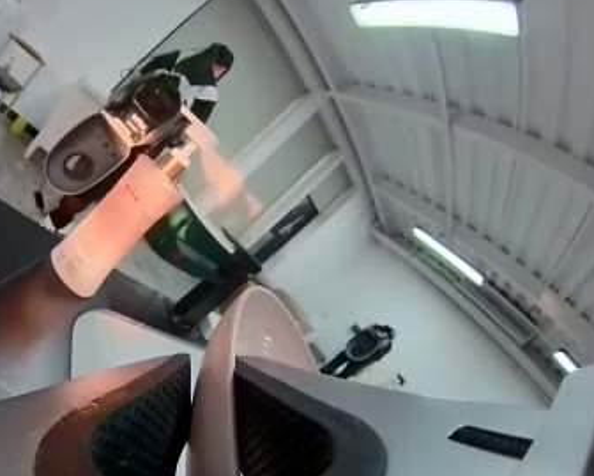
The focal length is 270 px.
| extra camera distance the spot at <359, 135> compared to the spot at <373, 23> | 79.1 inches. |
| distance camera to the spot at <23, 227> | 8.7 inches. |
| lens-to-spot at <140, 291> distance | 15.4 inches. |
